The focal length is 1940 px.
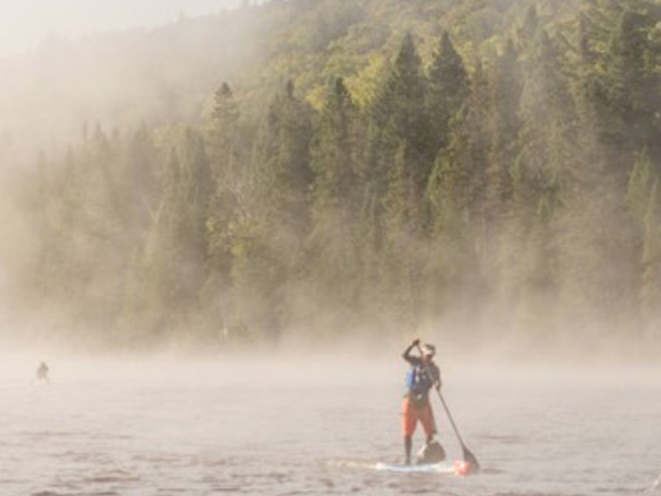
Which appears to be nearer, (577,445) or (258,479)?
(258,479)

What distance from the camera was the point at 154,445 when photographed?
62181 mm

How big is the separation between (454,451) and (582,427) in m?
9.49

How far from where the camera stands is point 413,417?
1986 inches

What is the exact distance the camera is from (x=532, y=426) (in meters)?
69.8

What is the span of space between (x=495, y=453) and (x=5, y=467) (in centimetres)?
1398

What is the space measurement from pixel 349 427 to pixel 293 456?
1502 cm

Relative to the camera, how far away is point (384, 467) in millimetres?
50135

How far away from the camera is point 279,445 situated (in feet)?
200

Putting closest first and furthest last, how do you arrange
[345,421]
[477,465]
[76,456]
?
[477,465] < [76,456] < [345,421]

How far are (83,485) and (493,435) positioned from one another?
2067 centimetres

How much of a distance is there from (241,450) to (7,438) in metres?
10.8

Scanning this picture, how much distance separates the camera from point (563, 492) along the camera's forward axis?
4345cm

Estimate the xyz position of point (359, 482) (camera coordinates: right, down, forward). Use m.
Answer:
(0.70, 5.72, 47.23)

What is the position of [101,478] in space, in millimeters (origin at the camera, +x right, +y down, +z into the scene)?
(-5794, 5856, 49549)

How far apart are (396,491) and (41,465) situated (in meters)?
13.0

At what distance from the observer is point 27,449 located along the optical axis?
2391 inches

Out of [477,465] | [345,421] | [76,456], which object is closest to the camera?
[477,465]

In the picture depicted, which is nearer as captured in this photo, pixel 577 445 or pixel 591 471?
pixel 591 471

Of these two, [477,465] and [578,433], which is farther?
[578,433]

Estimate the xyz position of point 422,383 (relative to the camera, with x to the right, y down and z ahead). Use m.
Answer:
(2.34, 3.48, 49.57)

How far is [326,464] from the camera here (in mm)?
52638

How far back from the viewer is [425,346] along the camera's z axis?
50.2 meters
